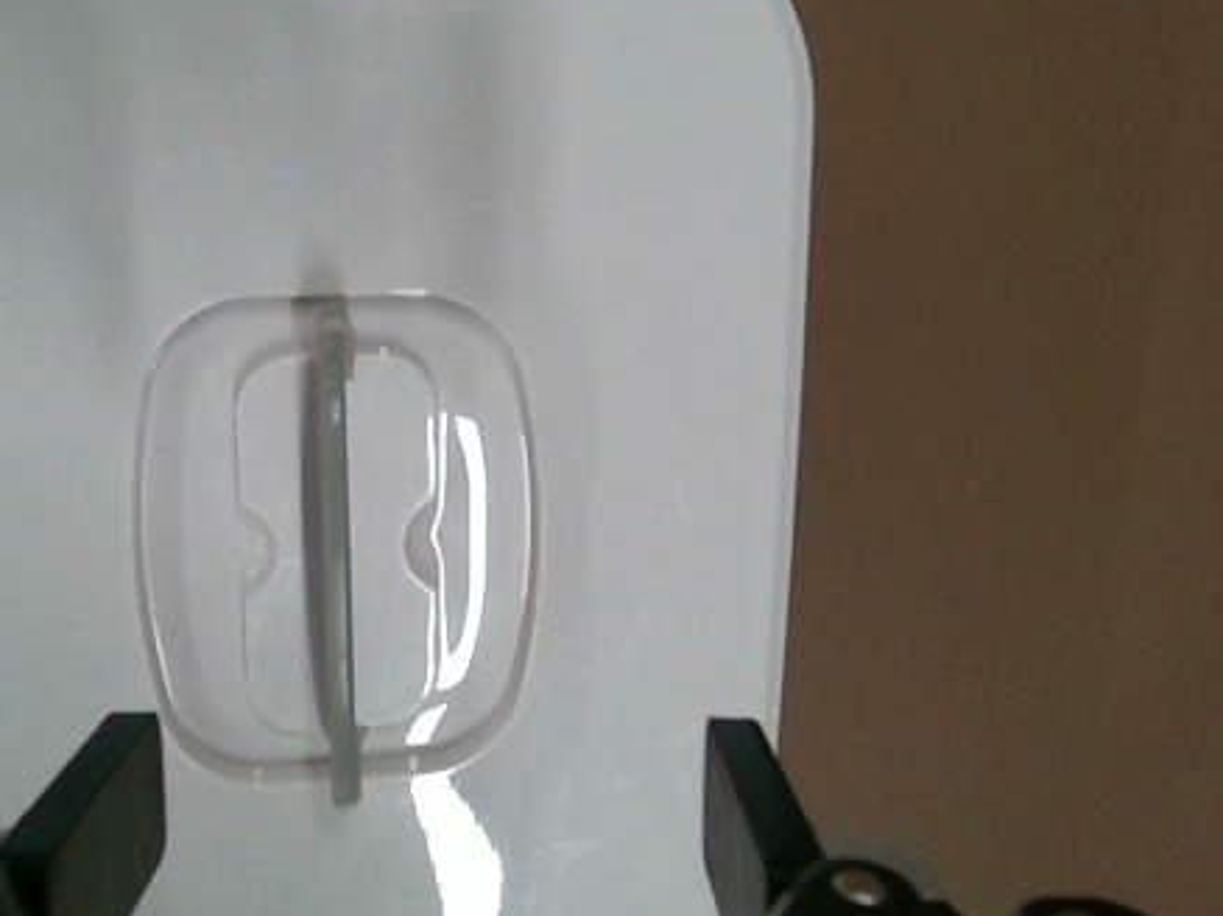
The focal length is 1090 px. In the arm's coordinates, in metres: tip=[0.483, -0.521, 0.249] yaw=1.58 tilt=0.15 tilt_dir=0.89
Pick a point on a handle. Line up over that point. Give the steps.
Handle: at (339, 551)
Spot straight below the gripper: (410, 565)
Offset right in the picture ≈ -0.017 m
Offset up in the picture ≈ 0.004 m
Picture right, in the arm's axes = (cos(yaw), sin(yaw)) = (cos(1.58), sin(1.58)) = (-0.009, 1.000)
Picture up, in the arm's axes = (-sin(yaw), cos(yaw)) = (-1.000, -0.009)
Move = offset right * picture right + offset up * picture up = -0.017 * (-0.009, 1.000) + 0.004 * (-1.000, -0.009) = (-0.004, -0.017) m
Goal = tip + move = (0.483, -0.521) + (-0.004, -0.017) = (0.479, -0.538) m
Distance to move = sqrt((-0.004)^2 + (-0.017)^2) = 0.017 m
Already lined up (within 0.02 m)? 0.017 < 0.02, so yes
